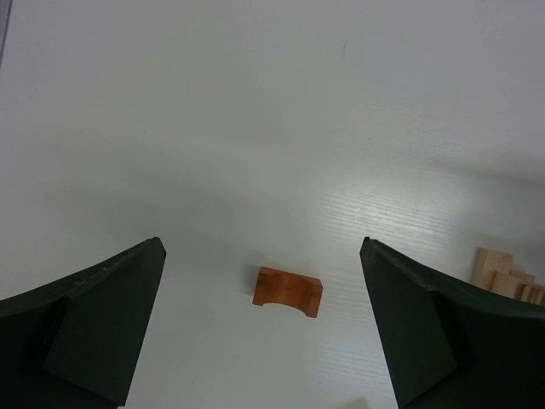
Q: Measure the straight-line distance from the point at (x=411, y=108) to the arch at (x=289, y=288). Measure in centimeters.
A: 20.7
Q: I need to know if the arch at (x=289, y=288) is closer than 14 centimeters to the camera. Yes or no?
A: No
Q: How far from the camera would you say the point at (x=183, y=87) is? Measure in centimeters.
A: 32.6
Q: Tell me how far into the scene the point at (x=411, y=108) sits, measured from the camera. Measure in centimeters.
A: 31.8
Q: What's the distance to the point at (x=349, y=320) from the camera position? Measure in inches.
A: 12.8
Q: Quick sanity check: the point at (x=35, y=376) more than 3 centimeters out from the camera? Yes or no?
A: Yes
